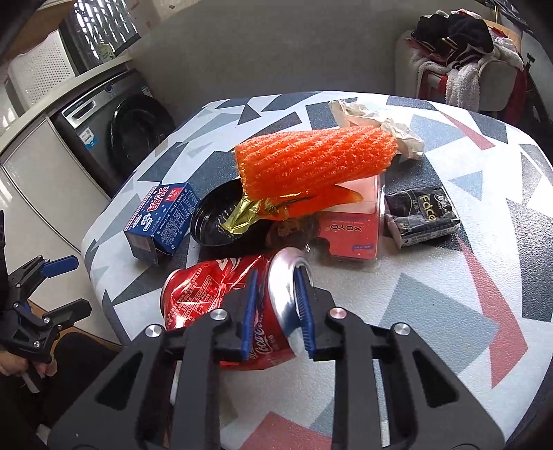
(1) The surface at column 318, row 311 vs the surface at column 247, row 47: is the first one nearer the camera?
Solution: yes
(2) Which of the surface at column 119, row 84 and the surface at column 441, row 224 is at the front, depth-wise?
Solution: the surface at column 441, row 224
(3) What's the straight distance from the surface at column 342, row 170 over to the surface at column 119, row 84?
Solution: approximately 112.2 centimetres
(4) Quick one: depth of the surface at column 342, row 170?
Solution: approximately 13.6 centimetres
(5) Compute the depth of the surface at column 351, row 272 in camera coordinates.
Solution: approximately 15.8 centimetres
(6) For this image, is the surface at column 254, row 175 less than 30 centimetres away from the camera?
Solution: yes
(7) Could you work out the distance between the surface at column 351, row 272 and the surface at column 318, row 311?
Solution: approximately 8.8 centimetres
